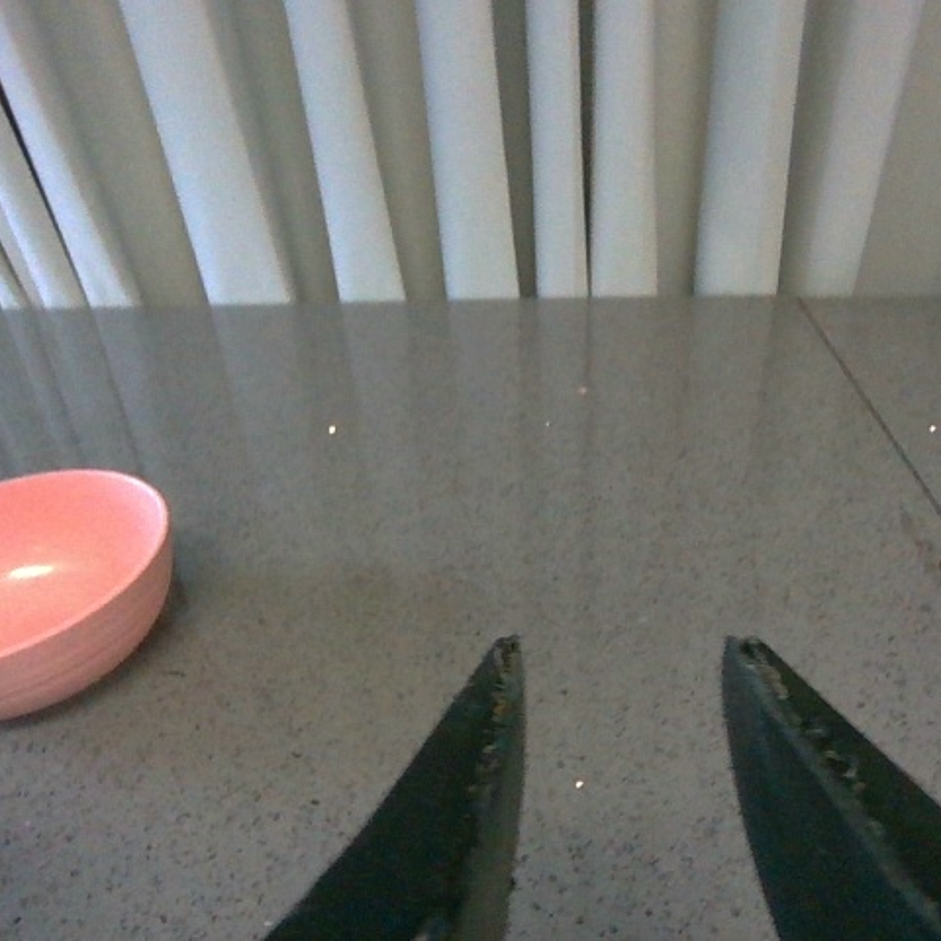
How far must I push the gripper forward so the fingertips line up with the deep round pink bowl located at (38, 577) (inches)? 9.0 inches
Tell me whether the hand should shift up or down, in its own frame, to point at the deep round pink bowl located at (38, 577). down
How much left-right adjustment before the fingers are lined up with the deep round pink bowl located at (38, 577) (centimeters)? 25.1 centimeters left
